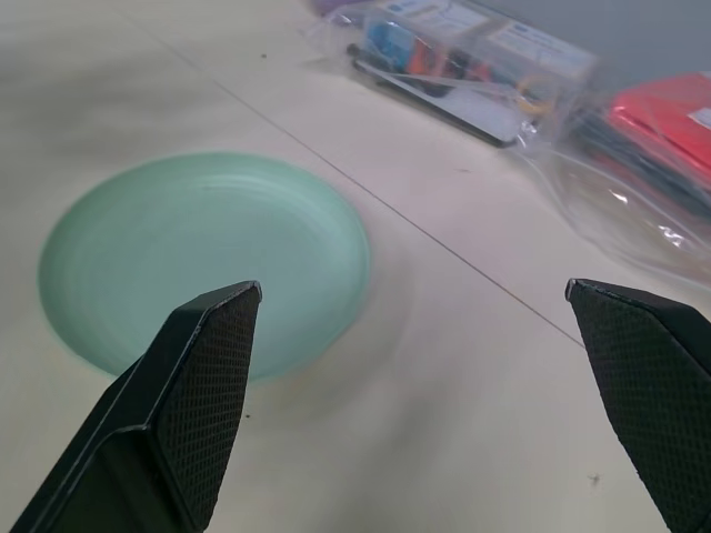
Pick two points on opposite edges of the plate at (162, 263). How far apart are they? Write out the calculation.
Real size ≈ 20.1 cm
Opposite edges: (40, 258), (369, 272)
Size in the image = sqrt((369 - 40)^2 + (272 - 258)^2) = 329 px
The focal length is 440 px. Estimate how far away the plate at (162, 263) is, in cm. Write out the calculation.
Distance = focal length * real size / size in the image = 440 * 20.1 / 329 = 26.9 cm
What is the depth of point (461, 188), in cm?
40.3
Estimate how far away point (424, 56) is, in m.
0.47
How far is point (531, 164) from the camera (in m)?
0.43
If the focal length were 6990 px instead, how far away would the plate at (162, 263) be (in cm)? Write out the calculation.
Distance = focal length * real size / size in the image = 6990 * 20.1 / 329 = 427.0 cm
